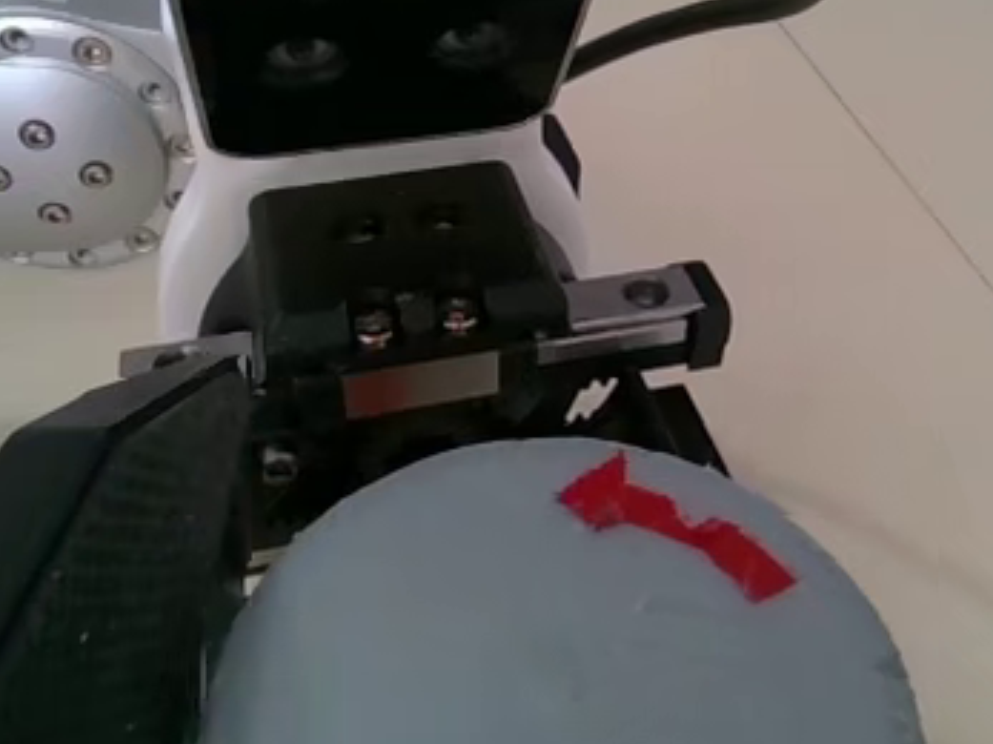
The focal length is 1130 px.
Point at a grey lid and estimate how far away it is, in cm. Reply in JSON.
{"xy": [510, 742], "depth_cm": 7.3}
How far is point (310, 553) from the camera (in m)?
0.08
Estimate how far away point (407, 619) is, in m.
0.08
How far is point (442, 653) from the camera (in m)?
0.08
